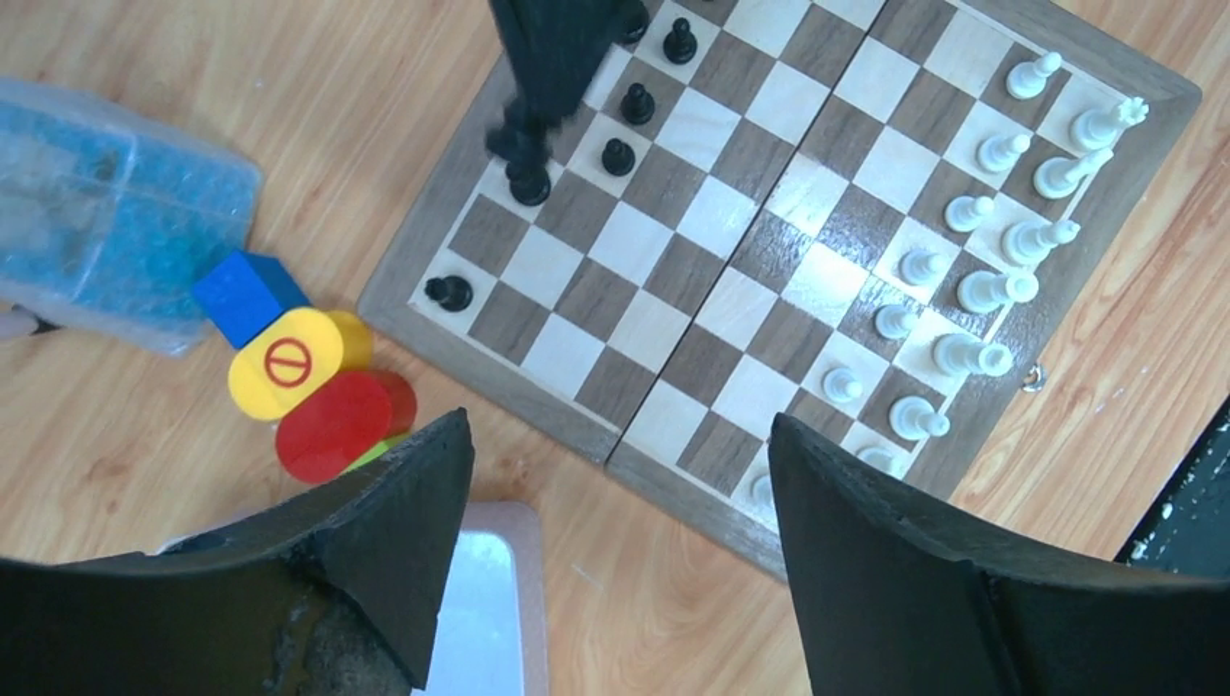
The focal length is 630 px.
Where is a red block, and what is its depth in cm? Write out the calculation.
Location: (360, 409)
Endpoints: (281, 460), (406, 380)
Size in the image = sqrt((406 - 281)**2 + (460 - 380)**2) = 148 px
Actual size ~ 6.8 cm
Distance from the camera = focal length * actual size / size in the image = 630 * 6.8 / 148 = 28.9 cm
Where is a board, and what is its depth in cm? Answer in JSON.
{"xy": [685, 286], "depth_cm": 29.2}
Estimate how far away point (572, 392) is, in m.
0.30
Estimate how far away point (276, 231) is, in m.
0.33
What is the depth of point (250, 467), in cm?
33.4
